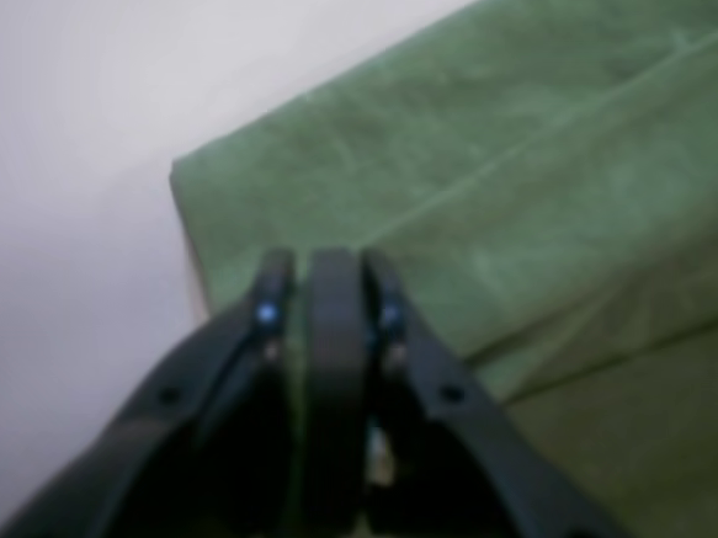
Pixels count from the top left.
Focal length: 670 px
In this image, the depth of the point at column 255, row 14 is roughly 0.208 meters.
Of the point at column 91, row 478 and the point at column 27, row 21, the one nearer the lens is the point at column 91, row 478.
The estimated depth of the point at column 689, row 406 from the camera is 0.201 meters.
In the comparison between the point at column 41, row 137 and the point at column 212, row 196, the closer to the camera is the point at column 212, row 196.
